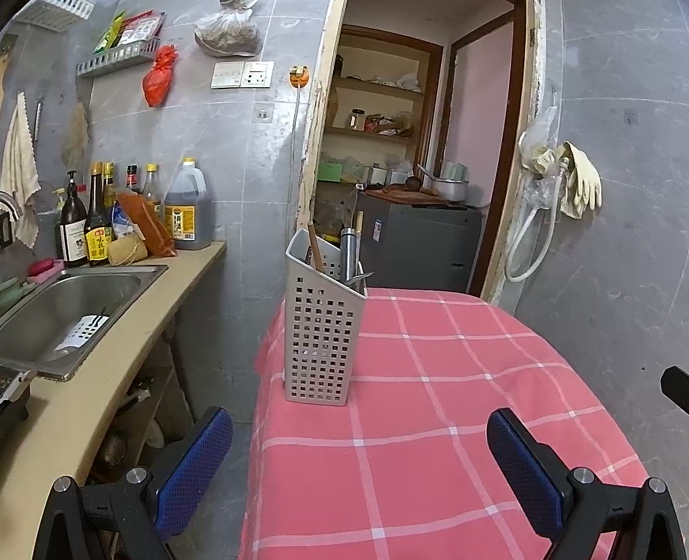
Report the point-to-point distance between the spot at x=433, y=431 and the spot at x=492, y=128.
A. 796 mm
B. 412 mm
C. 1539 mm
C. 1539 mm

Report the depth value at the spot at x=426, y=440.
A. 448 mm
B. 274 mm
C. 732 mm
B. 274 mm

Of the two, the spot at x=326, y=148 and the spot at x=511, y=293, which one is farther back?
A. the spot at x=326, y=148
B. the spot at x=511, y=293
A. the spot at x=326, y=148

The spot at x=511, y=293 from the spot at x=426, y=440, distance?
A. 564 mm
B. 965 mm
B. 965 mm

